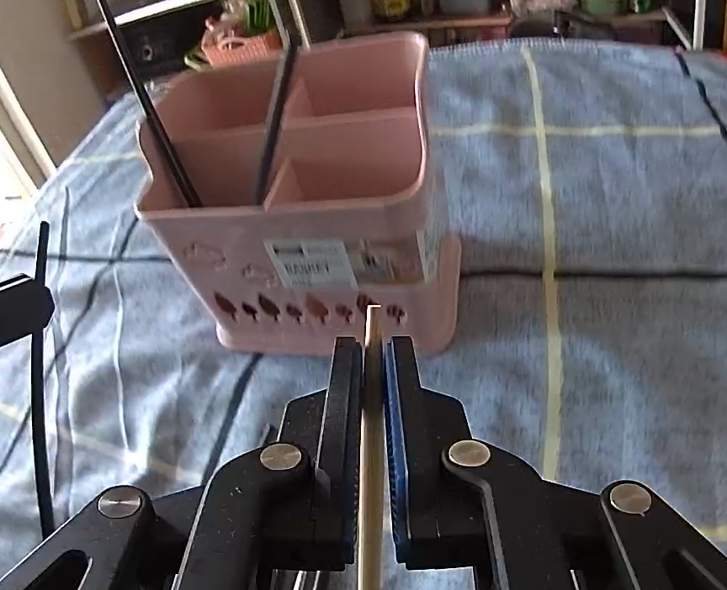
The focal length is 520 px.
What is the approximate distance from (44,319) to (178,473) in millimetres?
137

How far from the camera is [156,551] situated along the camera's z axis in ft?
0.218

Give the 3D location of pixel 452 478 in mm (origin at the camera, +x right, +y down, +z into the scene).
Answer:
(14, 30, 78)

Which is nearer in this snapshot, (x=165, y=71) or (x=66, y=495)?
(x=66, y=495)

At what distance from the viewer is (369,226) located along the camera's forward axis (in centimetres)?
21.6

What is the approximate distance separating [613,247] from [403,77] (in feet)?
0.534

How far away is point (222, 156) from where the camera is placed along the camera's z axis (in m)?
0.256

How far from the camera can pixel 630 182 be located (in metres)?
0.321

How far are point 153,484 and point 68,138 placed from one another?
1487mm

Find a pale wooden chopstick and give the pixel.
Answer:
[368,500]

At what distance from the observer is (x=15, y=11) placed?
1.049 m

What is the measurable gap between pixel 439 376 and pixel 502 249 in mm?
97

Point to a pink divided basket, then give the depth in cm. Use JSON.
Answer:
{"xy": [320, 248], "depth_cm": 23.2}

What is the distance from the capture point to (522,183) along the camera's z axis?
34.9cm

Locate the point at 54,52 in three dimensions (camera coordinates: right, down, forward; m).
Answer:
(-0.937, -0.692, 1.224)

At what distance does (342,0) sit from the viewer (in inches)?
53.59

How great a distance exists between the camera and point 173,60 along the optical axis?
4.572ft

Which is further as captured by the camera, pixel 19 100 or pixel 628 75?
pixel 19 100

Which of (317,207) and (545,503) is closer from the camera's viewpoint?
(545,503)
